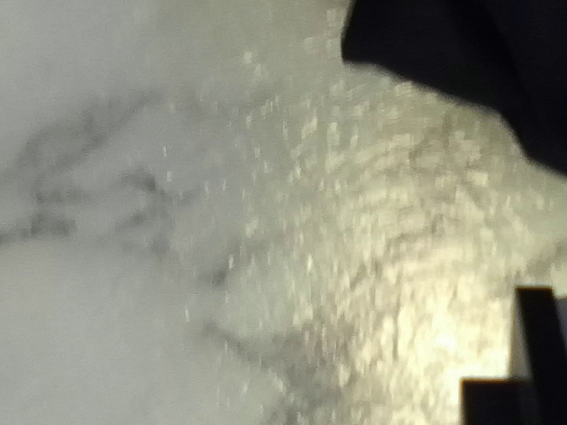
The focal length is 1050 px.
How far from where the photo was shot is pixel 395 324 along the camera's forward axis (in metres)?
0.30

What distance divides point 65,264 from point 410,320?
10.5cm

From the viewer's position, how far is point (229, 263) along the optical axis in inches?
12.18

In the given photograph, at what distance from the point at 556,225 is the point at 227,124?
0.306 feet

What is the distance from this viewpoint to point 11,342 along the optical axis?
0.34 meters

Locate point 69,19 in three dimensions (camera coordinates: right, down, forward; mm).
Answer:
(-56, -51, 302)

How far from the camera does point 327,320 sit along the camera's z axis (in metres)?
0.30

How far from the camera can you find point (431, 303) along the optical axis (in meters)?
0.29

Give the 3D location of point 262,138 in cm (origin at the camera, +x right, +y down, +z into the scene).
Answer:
(-0.5, -2.0, 29.4)

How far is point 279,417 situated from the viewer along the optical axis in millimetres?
321

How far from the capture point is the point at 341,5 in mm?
277

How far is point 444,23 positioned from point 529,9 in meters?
0.03

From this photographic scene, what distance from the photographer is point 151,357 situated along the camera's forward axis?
1.077ft

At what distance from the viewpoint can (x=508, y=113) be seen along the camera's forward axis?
26.0 cm

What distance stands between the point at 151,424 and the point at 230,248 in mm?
69

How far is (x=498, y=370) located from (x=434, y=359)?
1.8 centimetres

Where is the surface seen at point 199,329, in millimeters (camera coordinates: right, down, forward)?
(-24, 35, 320)
